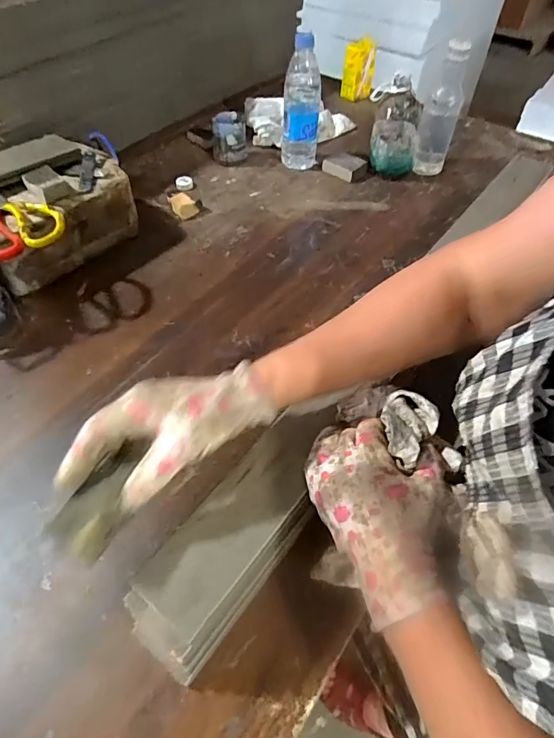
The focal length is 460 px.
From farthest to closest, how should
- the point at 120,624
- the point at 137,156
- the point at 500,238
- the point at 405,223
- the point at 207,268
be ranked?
the point at 137,156 → the point at 405,223 → the point at 207,268 → the point at 120,624 → the point at 500,238

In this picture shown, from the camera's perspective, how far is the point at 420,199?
82.4cm

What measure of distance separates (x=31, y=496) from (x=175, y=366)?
20.7 centimetres

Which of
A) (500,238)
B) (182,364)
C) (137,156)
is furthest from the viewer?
(137,156)

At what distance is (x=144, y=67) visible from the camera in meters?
0.87

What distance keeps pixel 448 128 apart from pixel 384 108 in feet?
0.43

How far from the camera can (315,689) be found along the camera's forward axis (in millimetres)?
371

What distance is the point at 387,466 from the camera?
1.093 ft

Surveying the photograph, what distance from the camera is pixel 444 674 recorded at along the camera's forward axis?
28.2cm

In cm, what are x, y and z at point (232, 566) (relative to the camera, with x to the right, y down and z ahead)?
(-3.3, 14.8, 34.2)

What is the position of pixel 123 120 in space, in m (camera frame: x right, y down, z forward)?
(-0.324, -0.524, 0.965)

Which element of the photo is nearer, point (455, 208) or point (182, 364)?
point (182, 364)

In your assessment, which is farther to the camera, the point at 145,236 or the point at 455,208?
the point at 455,208

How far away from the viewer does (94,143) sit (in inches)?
32.90

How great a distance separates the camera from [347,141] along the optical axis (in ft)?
3.10

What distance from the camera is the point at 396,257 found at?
2.363 feet

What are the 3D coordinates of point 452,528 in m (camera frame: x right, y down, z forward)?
(0.134, 0.121, 0.349)

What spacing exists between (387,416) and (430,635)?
0.15 meters

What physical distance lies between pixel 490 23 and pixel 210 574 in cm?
236.2

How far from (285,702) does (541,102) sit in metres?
1.72

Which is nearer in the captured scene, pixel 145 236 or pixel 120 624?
pixel 120 624

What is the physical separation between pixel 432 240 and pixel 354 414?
0.44 metres

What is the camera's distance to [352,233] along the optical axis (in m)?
0.74
